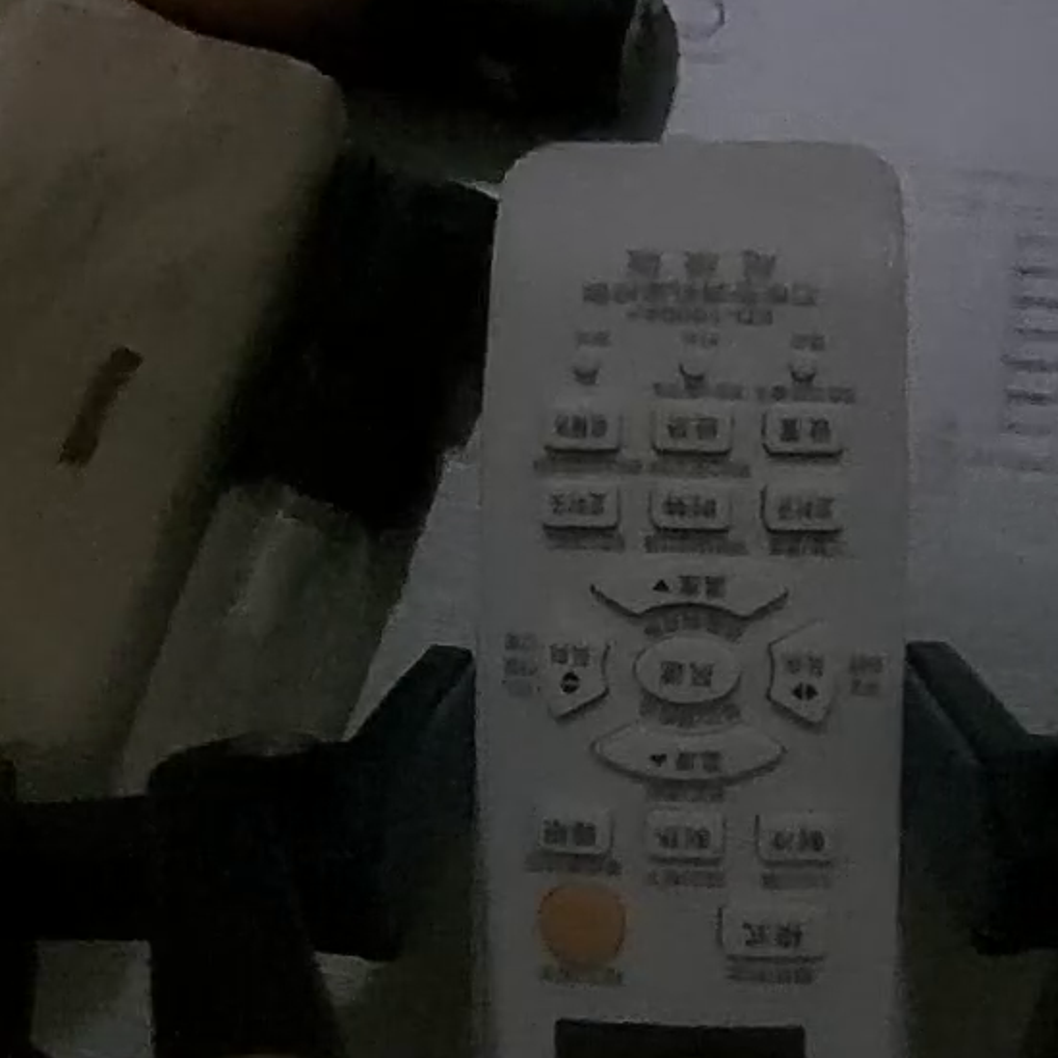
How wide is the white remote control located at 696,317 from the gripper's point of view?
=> Roughly 3.8 cm.
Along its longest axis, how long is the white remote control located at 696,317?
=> Roughly 8.4 cm.
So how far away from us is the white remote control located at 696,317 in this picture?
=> Roughly 13.2 cm.
